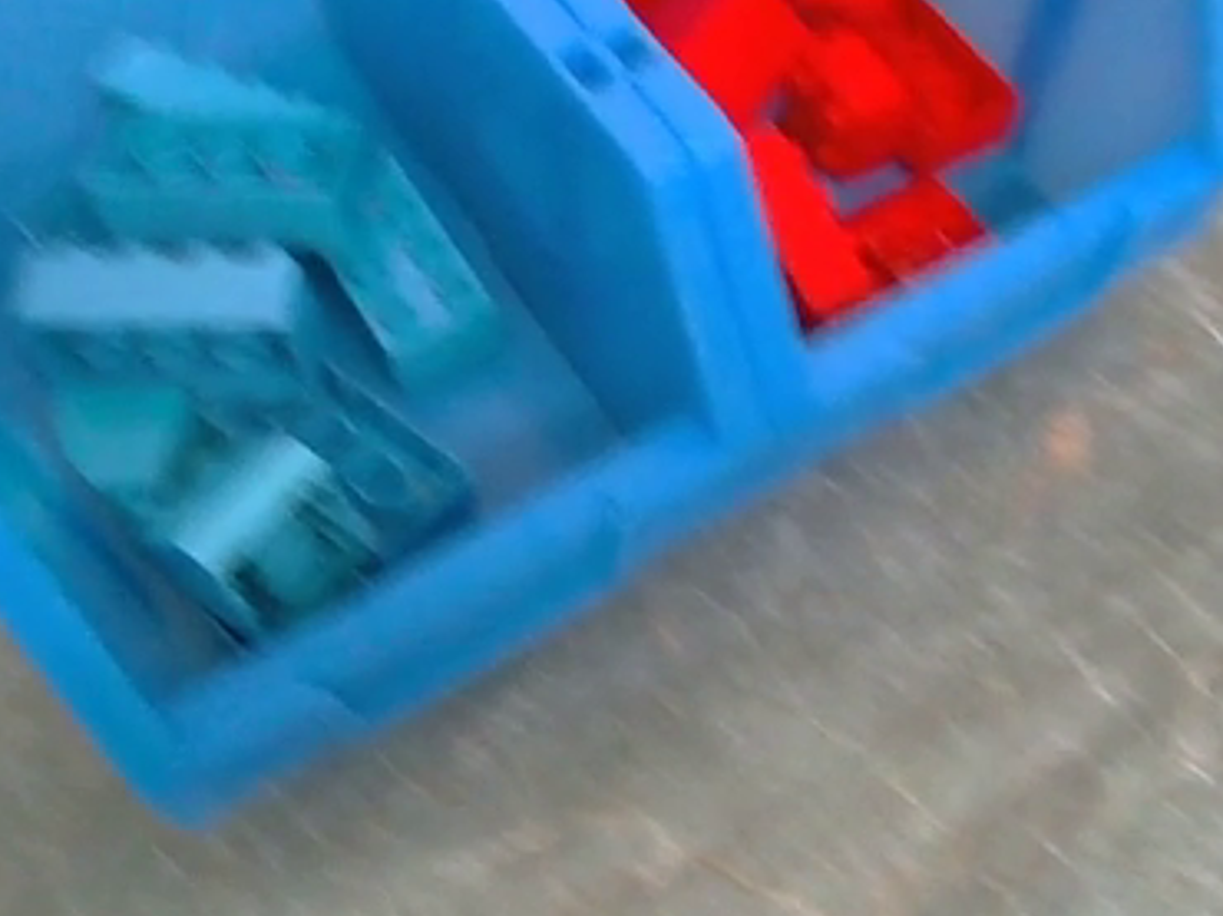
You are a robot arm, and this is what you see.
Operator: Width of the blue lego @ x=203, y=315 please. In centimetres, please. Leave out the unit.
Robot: 3.1
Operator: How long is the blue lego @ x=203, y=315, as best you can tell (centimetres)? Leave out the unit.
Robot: 6.7
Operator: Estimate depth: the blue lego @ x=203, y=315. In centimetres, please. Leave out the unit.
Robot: 29.7
